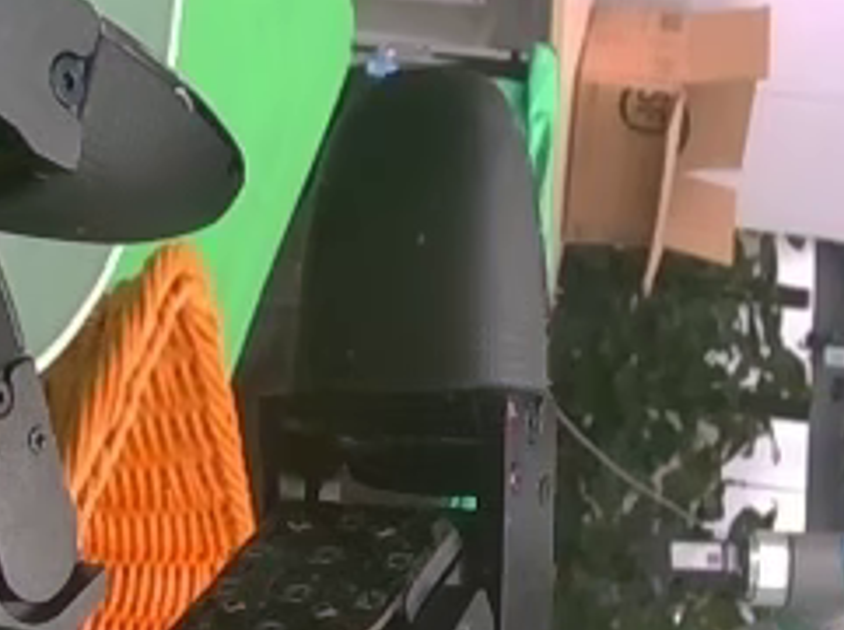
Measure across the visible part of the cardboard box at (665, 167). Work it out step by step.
Actual span: about 50.2 cm
Edges: (659, 264), (675, 13)
Apparent span = sqrt((675 - 659)^2 + (264 - 13)^2) = 252 px
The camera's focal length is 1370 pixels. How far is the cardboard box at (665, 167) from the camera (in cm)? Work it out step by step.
Depth = focal length * actual span / apparent span = 1370 * 50.2 / 252 = 272.9 cm
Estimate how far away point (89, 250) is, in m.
0.322
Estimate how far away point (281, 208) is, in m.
0.817
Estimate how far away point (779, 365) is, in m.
5.265
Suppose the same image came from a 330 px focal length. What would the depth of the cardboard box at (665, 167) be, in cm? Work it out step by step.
Depth = focal length * actual span / apparent span = 330 * 50.2 / 252 = 65.7 cm
